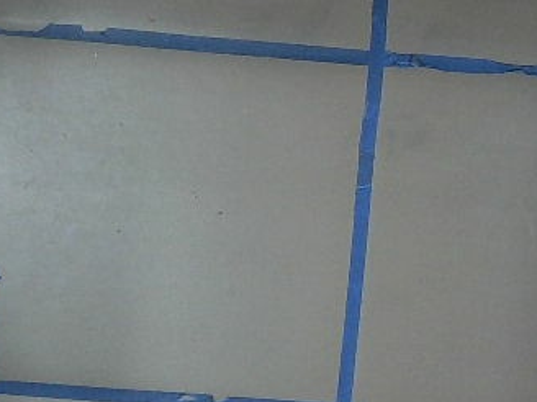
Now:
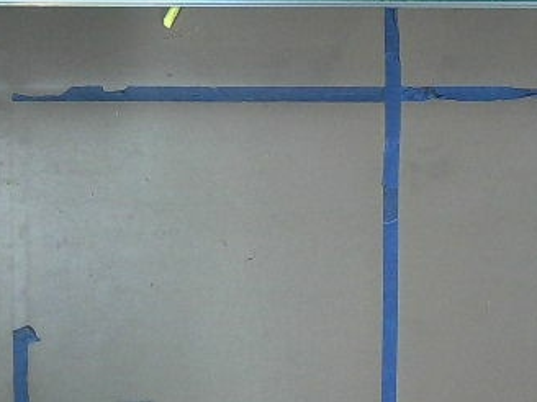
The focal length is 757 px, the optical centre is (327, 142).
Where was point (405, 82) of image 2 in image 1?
[389, 47]
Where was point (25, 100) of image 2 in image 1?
[1, 34]
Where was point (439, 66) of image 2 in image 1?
[425, 34]
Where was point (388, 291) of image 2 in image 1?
[356, 255]
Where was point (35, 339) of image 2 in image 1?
out of view
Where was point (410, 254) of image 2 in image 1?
[380, 220]
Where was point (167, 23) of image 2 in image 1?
out of view
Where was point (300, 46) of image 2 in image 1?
[287, 2]
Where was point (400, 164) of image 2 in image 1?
[378, 129]
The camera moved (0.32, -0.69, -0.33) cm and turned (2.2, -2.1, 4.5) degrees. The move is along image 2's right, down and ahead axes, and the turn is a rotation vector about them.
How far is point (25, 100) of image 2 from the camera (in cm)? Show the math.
Same point in image 1: (1, 34)
Lens distortion: small
Corrected for the turn = (1, 34) rotated by (-2.2, 2.1, -4.5) degrees = (28, 89)
Shift in y = 89 - 100 = -11 px
Pixels from centre = 89 - 142 = -53 px
Depth = (focal length * move down - pixels from centre * move ahead) / shift = (757 * (-0.69) - (-53) * (-0.33)) / (-11) = (-522.33 - 17.49) / (-11) = -539.82 / (-11) = 49.1 cm
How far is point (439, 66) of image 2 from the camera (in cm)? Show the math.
Same point in image 1: (425, 34)
Lens distortion: small
Corrected for the turn = (425, 34) rotated by (-2.2, 2.1, -4.5) degrees = (445, 55)
Shift in y = 55 - 66 = -11 px
Pixels from centre = 55 - 142 = -87 px
Depth = (focal length * move down - pixels from centre * move ahead) / shift = (757 * (-0.69) - (-87) * (-0.33)) / (-11) = (-522.33 - 28.71) / (-11) = -551.04 / (-11) = 50.1 cm
